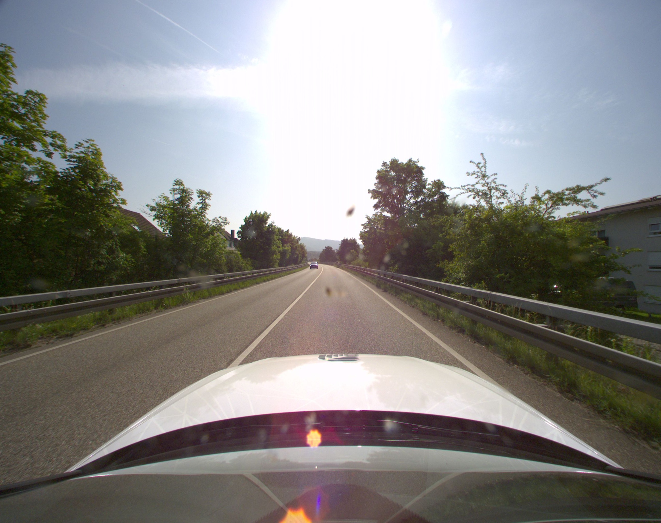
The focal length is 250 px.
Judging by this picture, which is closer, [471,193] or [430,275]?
[471,193]

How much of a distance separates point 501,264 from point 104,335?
10.1 meters

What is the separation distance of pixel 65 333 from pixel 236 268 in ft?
46.4

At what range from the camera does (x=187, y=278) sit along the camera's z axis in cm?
1254

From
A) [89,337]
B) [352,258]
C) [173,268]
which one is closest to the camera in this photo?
[89,337]

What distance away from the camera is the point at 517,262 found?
270 inches

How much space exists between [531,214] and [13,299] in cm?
1347

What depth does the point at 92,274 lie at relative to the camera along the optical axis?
25.5 feet

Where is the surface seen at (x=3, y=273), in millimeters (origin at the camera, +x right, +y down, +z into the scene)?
(-7678, 305, 5732)

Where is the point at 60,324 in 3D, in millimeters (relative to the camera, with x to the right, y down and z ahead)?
(-5829, 1353, 5248)

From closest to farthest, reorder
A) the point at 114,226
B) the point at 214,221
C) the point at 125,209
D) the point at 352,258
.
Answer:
the point at 125,209, the point at 114,226, the point at 214,221, the point at 352,258

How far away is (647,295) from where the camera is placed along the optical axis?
4.77 m

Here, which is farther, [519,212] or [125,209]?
[125,209]

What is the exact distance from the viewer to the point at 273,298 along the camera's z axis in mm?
11541

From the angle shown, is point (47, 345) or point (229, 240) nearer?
point (47, 345)

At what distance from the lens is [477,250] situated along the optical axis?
721 centimetres

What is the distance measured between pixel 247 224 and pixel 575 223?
2729cm

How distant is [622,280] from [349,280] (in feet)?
57.4

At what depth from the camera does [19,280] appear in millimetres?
5956

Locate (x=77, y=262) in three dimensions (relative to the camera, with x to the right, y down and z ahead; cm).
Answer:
(-888, 9, 852)

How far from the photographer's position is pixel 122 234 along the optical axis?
935 centimetres

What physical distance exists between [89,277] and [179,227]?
4.77 m

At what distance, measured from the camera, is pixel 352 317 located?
7118 millimetres
